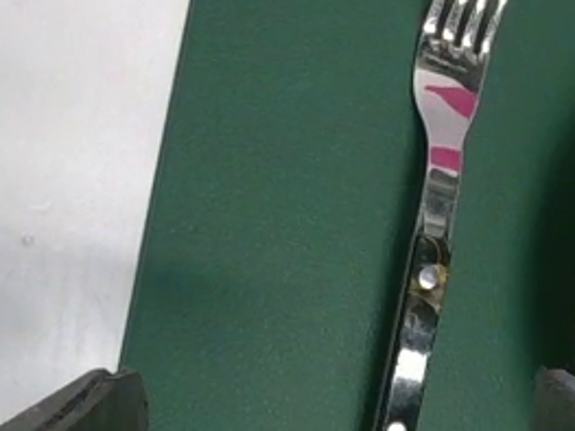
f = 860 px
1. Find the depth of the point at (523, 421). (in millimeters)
Somewhere near 267mm.
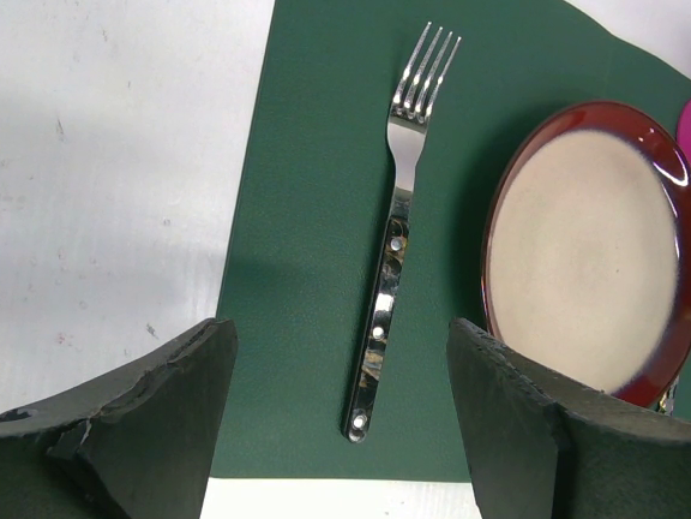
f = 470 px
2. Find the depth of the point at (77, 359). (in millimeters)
Somewhere near 192mm.
